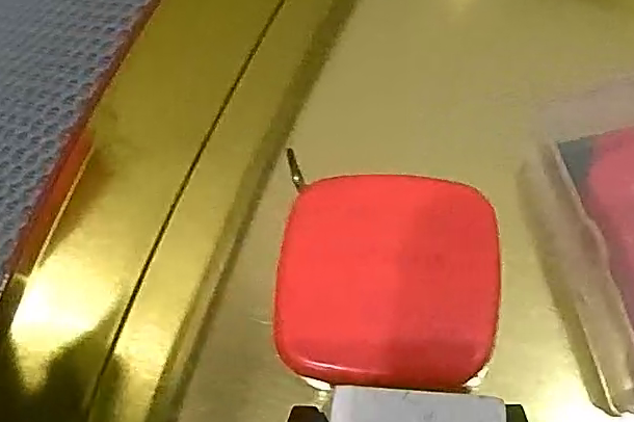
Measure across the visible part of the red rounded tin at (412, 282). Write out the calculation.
Physical size ≈ 4.2 cm
Opposite edges: (276, 274), (501, 288)
Apparent size = √((501 - 276)² + (288 - 274)²) = 225 px
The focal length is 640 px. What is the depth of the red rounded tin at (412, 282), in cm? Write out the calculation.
Distance from the camera = focal length × physical size / apparent size = 640 × 4.2 / 225 = 11.9 cm
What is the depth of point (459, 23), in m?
0.181
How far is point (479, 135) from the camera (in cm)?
16.9
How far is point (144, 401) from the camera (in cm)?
14.6
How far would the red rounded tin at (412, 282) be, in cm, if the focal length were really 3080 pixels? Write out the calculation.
Distance from the camera = focal length × physical size / apparent size = 3080 × 4.2 / 225 = 57.5 cm
